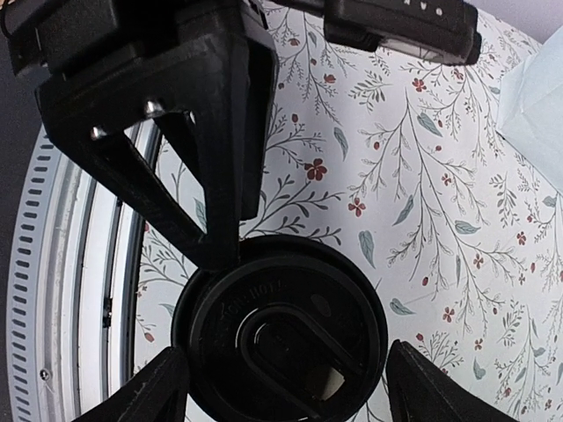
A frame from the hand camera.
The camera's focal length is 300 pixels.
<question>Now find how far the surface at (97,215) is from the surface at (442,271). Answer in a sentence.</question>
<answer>I get 30.4 centimetres.</answer>
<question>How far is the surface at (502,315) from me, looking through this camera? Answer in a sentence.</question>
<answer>The camera is 23.9 centimetres from the surface at (502,315).</answer>
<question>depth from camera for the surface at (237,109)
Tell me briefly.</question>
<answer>Close to 7.5 centimetres.</answer>
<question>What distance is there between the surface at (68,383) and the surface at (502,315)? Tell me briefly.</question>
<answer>About 41.6 centimetres.</answer>
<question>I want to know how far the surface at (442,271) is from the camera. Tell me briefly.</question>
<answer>Somewhere near 24.1 centimetres.</answer>
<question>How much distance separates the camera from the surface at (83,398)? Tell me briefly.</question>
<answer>17.9 centimetres or so.</answer>
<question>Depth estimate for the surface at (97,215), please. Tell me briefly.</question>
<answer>Estimated at 21.6 centimetres.</answer>
